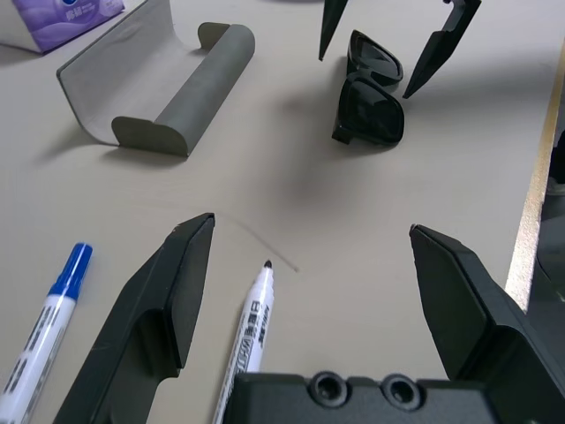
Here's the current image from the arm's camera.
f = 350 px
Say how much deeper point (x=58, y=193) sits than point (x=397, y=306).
roughly 55 millimetres

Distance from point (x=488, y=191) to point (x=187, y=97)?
roughly 221 millimetres

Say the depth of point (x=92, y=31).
roughly 388 millimetres

